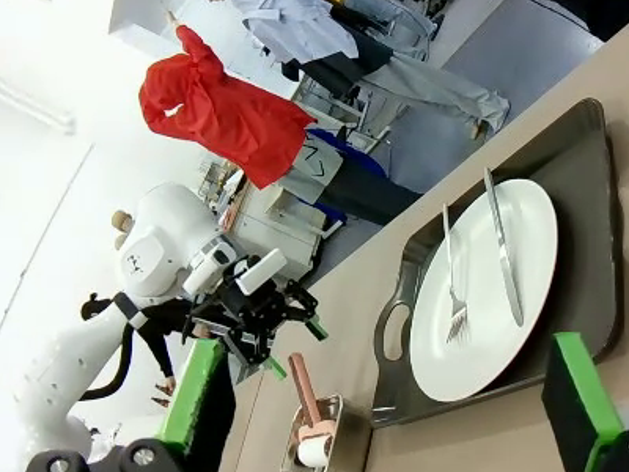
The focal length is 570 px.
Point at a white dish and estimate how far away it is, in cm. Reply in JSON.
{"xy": [453, 372], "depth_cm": 57.9}
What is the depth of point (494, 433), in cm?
50.5
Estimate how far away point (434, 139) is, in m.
3.521
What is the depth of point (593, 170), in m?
0.546
